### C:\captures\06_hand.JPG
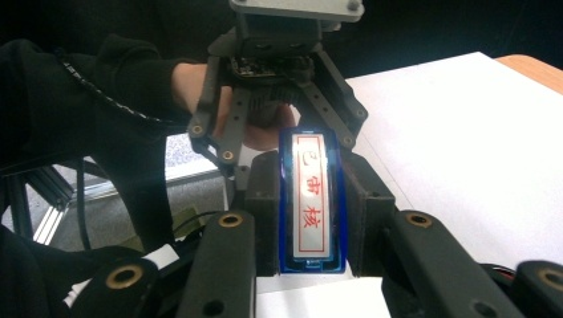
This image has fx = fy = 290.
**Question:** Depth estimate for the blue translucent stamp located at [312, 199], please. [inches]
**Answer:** Approx. 3.4 inches

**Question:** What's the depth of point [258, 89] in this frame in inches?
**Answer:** Approx. 7.0 inches

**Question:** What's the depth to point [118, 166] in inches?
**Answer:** Approx. 15.4 inches

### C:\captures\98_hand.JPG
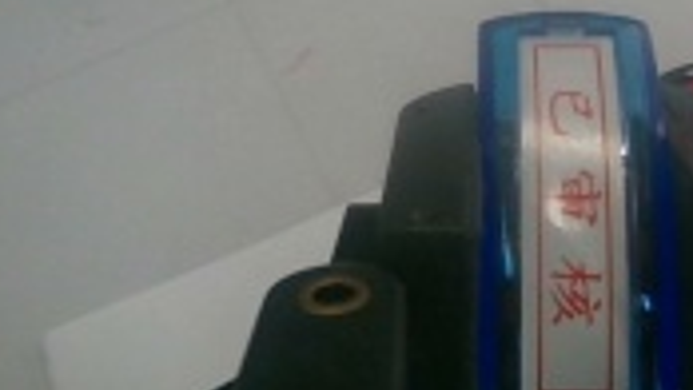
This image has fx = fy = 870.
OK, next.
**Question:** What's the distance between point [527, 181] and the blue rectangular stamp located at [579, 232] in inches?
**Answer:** Approx. 0.3 inches

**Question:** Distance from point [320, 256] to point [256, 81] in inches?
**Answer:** Approx. 2.8 inches

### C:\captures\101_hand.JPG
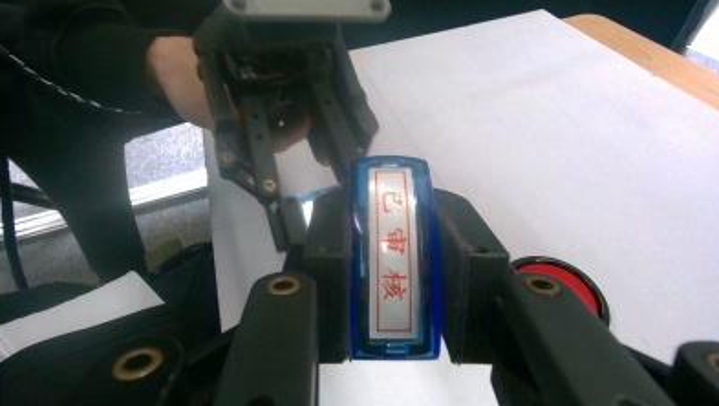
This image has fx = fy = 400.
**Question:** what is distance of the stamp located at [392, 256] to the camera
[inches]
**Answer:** Approx. 3.2 inches

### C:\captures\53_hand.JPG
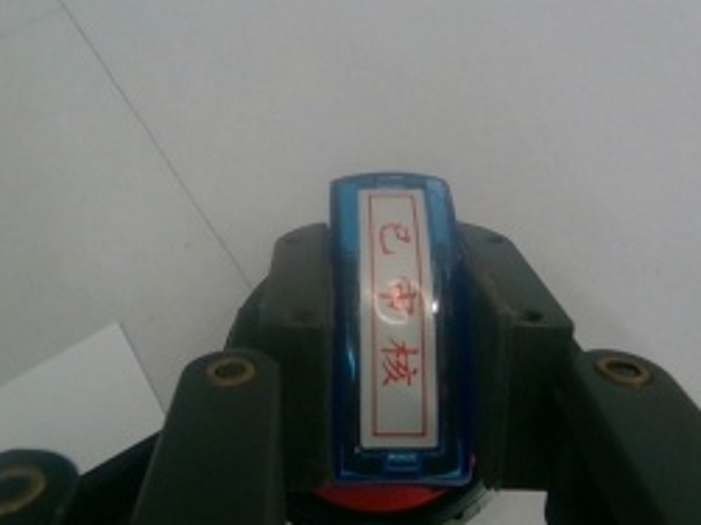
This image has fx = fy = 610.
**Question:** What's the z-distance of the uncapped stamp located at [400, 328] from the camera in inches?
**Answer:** Approx. 3.3 inches

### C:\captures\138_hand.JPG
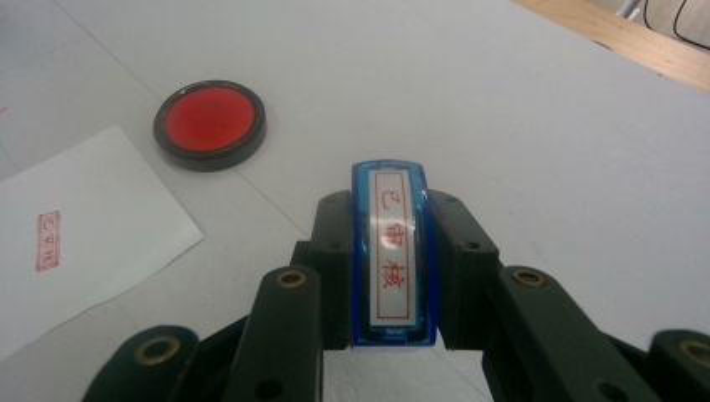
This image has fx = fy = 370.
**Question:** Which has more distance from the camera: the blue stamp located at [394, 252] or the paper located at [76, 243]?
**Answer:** The paper

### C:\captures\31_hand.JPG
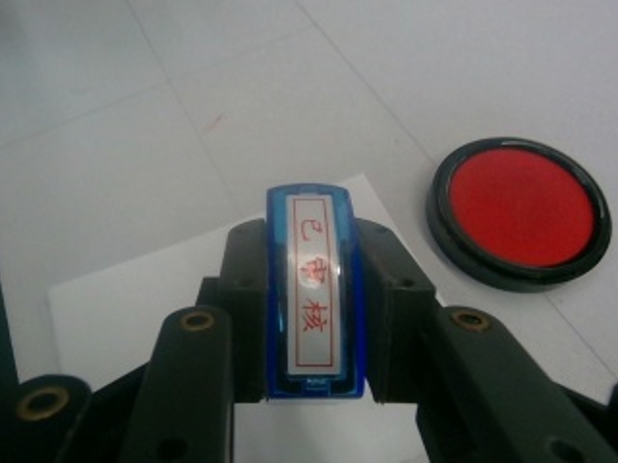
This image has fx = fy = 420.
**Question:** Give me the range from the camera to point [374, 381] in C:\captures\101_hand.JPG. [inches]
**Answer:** Approx. 9.5 inches

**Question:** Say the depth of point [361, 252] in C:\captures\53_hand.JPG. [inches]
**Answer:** Approx. 3.5 inches

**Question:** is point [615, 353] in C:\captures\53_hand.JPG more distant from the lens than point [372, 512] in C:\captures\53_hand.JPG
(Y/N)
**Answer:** N

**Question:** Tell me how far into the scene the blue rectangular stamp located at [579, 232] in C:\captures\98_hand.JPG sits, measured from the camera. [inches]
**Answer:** Approx. 3.2 inches

